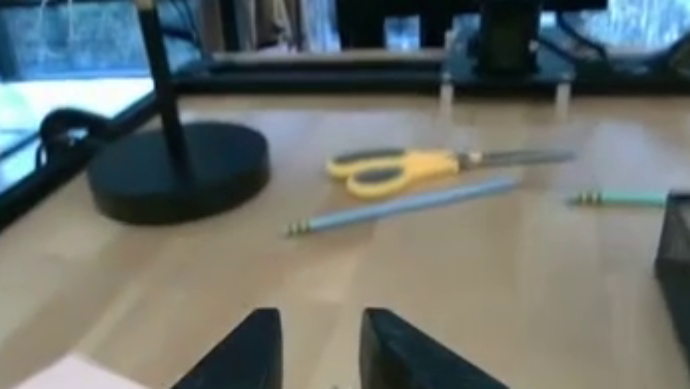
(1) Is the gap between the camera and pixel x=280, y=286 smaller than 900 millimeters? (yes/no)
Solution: yes
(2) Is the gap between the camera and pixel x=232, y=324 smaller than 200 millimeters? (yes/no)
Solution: no
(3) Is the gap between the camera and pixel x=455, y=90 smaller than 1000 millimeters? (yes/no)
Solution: yes
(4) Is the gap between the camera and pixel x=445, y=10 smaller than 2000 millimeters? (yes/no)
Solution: yes
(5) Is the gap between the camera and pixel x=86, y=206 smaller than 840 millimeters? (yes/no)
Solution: yes
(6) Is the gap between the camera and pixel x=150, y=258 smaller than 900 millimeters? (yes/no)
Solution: yes
